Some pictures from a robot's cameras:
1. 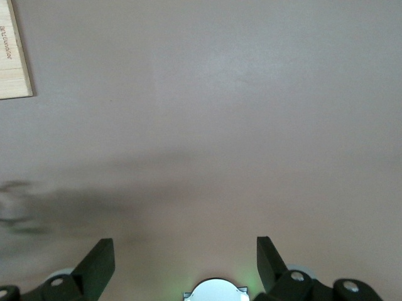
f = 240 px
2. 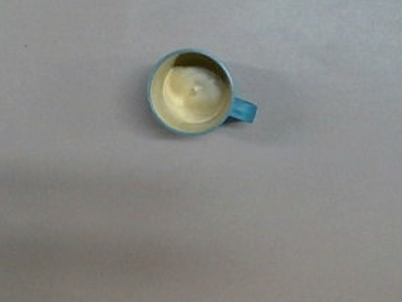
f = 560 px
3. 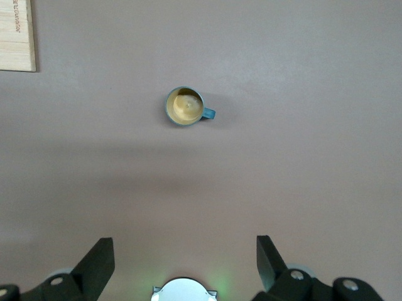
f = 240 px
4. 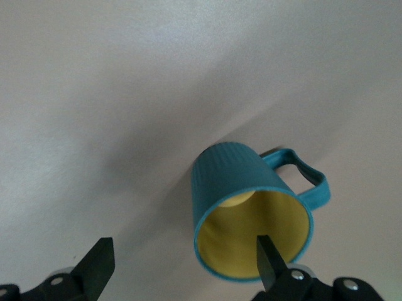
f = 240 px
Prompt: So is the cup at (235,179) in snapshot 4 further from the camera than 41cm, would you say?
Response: no

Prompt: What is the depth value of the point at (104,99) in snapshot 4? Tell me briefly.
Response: I'd say 21.6cm.

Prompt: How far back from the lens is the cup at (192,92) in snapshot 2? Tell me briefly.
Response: Maybe 62.1cm.

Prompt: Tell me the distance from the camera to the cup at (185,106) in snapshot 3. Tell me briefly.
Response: The cup at (185,106) in snapshot 3 sits about 59.8cm away.

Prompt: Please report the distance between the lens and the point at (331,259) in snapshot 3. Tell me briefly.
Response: Approximately 66.5cm.

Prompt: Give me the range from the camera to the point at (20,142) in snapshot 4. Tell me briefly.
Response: It's roughly 22.3cm from the lens.

